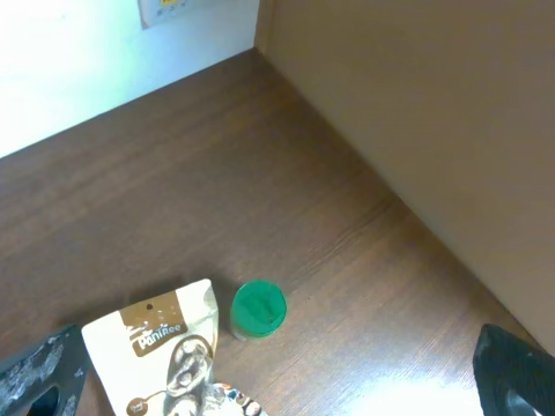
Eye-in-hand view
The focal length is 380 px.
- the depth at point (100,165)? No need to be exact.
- ~58 centimeters
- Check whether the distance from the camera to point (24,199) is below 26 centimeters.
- No
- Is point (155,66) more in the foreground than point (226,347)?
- No
